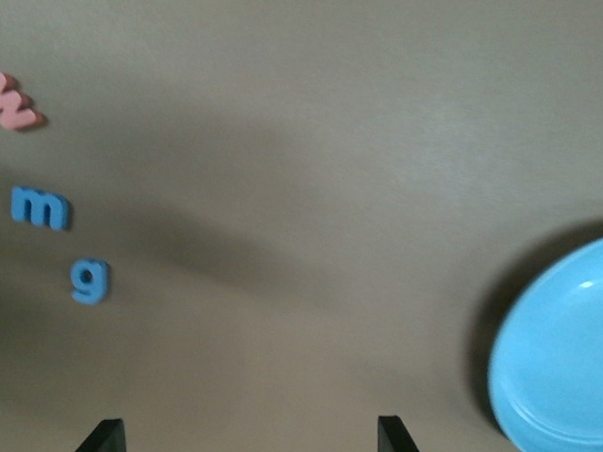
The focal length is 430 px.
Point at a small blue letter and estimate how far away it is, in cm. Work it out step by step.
Position in the image: (91, 273)
Edge pixels: (89, 259), (89, 304)
Size in pixels = 304 - 259 = 45 px
Real size ≈ 3.4 cm
Depth = focal length · real size / size in pixels = 430 · 3.4 / 45 = 32.5 cm
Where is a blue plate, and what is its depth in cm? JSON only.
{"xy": [561, 356], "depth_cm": 31.4}
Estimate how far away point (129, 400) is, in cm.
34.7
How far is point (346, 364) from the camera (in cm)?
33.0
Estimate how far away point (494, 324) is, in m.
0.315
